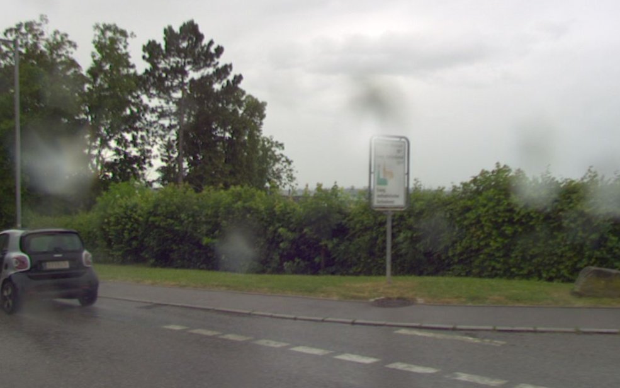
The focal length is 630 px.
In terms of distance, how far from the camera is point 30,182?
4336 centimetres

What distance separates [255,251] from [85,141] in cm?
3099

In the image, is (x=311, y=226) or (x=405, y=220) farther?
(x=311, y=226)

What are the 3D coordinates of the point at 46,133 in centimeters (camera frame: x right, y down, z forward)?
(-1857, -412, 4421)

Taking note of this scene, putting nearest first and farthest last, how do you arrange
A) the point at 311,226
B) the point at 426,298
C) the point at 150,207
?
the point at 426,298, the point at 311,226, the point at 150,207

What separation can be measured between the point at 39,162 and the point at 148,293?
34.8 m

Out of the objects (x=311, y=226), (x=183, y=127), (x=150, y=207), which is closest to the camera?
(x=311, y=226)

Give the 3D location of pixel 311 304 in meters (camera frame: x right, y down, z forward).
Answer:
(0.03, 1.84, 10.72)

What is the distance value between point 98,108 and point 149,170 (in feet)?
30.0

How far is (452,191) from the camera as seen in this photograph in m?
16.0

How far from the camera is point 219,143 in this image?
55346 mm

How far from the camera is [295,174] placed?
232 ft

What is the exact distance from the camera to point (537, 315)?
891 cm

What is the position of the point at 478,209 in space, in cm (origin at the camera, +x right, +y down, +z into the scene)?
(389, 35, 1459)

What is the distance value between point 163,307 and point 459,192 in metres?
7.87

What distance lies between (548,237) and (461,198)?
2359 millimetres

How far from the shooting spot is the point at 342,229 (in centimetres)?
1861

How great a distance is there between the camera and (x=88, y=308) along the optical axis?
1192 cm

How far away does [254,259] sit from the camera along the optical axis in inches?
810

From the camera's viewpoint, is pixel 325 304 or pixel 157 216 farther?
pixel 157 216

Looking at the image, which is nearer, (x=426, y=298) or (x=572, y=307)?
(x=572, y=307)

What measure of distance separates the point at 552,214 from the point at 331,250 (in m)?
7.04

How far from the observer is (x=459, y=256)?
48.7 feet
